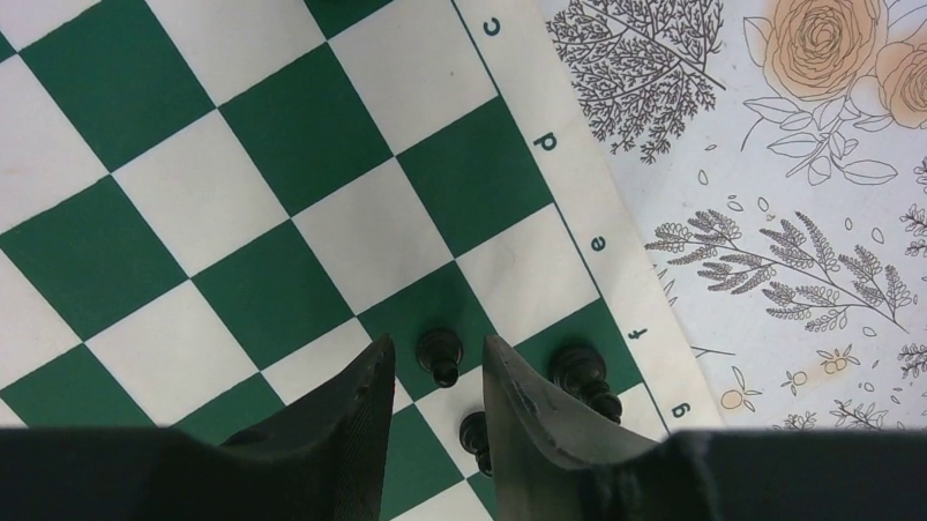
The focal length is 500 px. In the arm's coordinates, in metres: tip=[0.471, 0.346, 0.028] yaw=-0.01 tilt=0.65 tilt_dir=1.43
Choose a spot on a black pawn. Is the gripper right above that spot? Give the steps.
Black pawn: at (439, 345)
Spot straight below the gripper: (435, 326)
Offset right in the picture ≈ 0.001 m
Offset up in the picture ≈ -0.006 m
Picture right, in the arm's axes = (cos(yaw), sin(yaw)) = (cos(-0.01), sin(-0.01)) = (1.000, -0.010)
Picture up, in the arm's axes = (-sin(yaw), cos(yaw)) = (0.010, 1.000)
Move = offset right * picture right + offset up * picture up = 0.001 * (1.000, -0.010) + (-0.006) * (0.010, 1.000) = (0.001, -0.006) m
Goal = tip + move = (0.471, 0.346) + (0.001, -0.006) = (0.472, 0.340) m
Length of the move = sqrt(0.001^2 + (-0.006)^2) = 0.006 m
Lined up (within 0.02 m)? 0.006 < 0.02, so yes
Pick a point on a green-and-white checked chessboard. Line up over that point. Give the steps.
Green-and-white checked chessboard: at (259, 185)
Spot straight below the gripper: (435, 326)
Offset right in the picture ≈ -0.052 m
Offset up in the picture ≈ 0.046 m
Picture right, in the arm's axes = (cos(yaw), sin(yaw)) = (cos(-0.01), sin(-0.01)) = (1.000, -0.010)
Picture up, in the arm's axes = (-sin(yaw), cos(yaw)) = (0.010, 1.000)
Move = offset right * picture right + offset up * picture up = -0.052 * (1.000, -0.010) + 0.046 * (0.010, 1.000) = (-0.052, 0.047) m
Goal = tip + move = (0.471, 0.346) + (-0.052, 0.047) = (0.419, 0.393) m
Length of the move = sqrt((-0.052)^2 + 0.047^2) = 0.070 m
Lined up before moving (within 0.02 m)? 0.070 >= 0.02, so no
